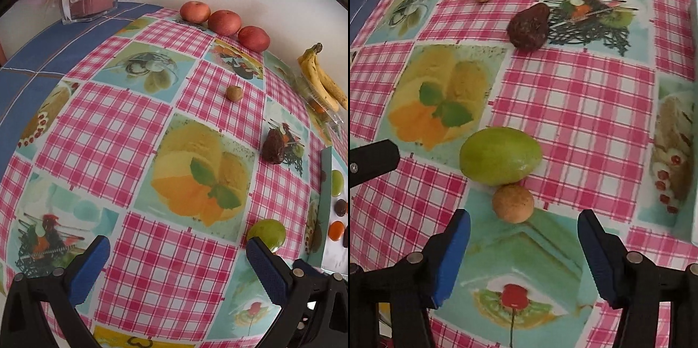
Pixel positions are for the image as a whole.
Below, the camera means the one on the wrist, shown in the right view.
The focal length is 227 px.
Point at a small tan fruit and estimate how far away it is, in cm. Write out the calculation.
Position in the image: (513, 203)
Edges: (492, 208), (534, 199)
Span in the image = sqrt((534 - 492)**2 + (208 - 199)**2) = 43 px
Physical span ~ 2.7 cm
Depth = focal length * physical span / span in the image = 227 * 2.7 / 43 = 14.3 cm
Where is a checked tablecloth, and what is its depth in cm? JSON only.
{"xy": [582, 109], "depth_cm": 16.2}
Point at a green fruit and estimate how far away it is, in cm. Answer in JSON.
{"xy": [501, 156], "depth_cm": 13.5}
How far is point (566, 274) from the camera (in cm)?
13.9
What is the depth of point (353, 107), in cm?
22.0
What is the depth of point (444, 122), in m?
0.185
